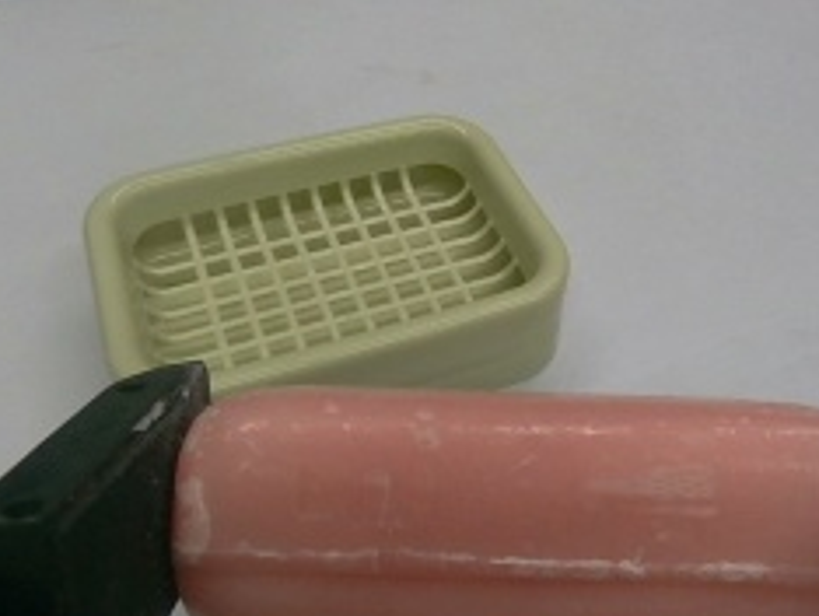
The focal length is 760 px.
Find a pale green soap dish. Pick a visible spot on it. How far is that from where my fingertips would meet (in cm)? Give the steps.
Where the fingertips would meet: pixel (506, 411), depth ~ 11.4 cm
Pale green soap dish: pixel (330, 260), depth ~ 22.6 cm
Forward = object depth - fingertip depth = 22.6 - 11.4 = 11.2 cm
Right of the fingertips ~ -4.2 cm
Down from the fingertips ~ -3.7 cm
Distance = sqrt(forward**2 + right**2 + down**2) = sqrt(11.2**2 + (-4.2)**2 + (-3.7)**2) = 12.5 cm
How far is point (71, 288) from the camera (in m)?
0.233
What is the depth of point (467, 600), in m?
0.075
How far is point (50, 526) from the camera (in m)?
0.062
